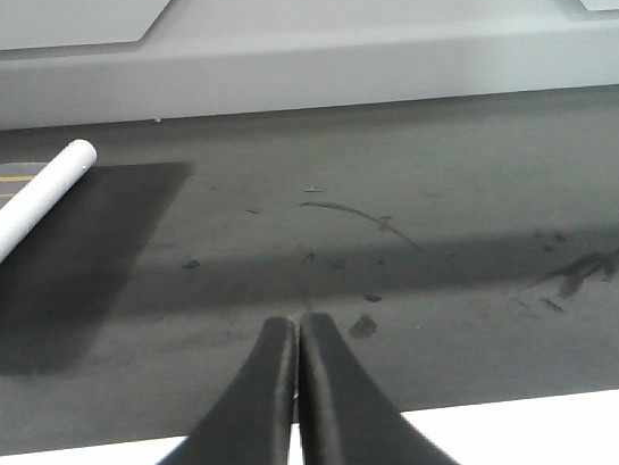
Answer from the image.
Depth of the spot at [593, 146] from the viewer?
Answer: It's roughly 71.8 cm from the lens.
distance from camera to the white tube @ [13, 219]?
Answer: Somewhere near 51.6 cm.
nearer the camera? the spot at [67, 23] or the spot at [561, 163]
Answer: The spot at [561, 163] is the nearer one.
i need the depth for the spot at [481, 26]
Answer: Somewhere near 95.1 cm.
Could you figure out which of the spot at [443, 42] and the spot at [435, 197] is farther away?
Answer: Probably the spot at [443, 42].
